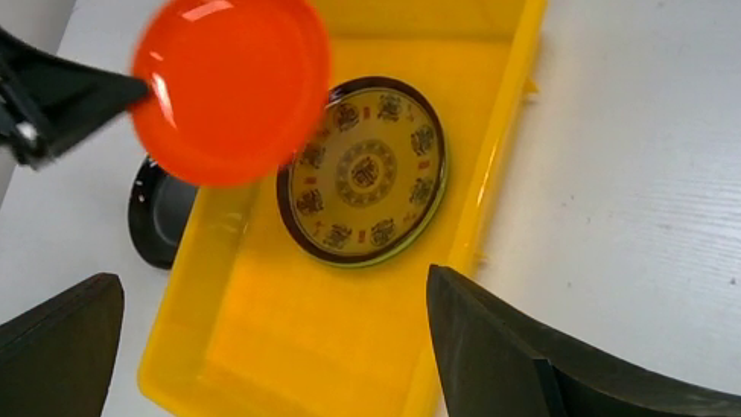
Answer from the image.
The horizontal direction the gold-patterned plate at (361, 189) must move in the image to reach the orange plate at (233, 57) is left.
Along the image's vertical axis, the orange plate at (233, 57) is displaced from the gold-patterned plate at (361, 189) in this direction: up.
